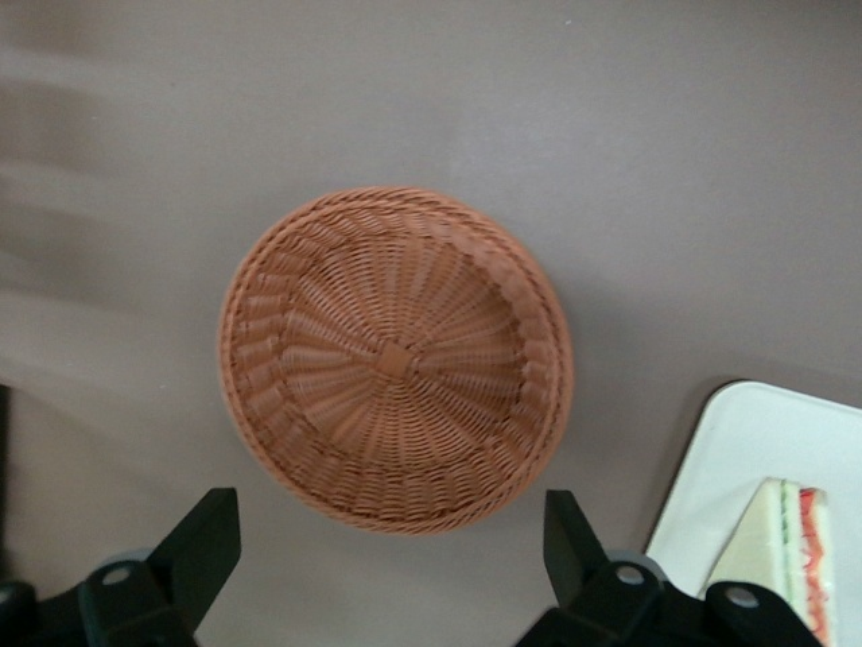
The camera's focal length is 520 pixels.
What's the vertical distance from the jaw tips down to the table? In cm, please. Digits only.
30.3
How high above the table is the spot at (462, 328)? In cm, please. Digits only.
2.0
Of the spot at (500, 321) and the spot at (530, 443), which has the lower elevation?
spot at (500, 321)
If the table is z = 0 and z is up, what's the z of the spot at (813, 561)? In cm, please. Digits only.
5.0
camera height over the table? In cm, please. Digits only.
44.7
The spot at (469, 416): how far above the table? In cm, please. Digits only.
1.7
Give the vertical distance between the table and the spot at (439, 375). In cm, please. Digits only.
2.0
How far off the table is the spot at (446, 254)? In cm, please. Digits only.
1.6
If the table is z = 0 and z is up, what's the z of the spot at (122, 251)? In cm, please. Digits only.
0.0
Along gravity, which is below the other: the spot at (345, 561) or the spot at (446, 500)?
spot at (345, 561)
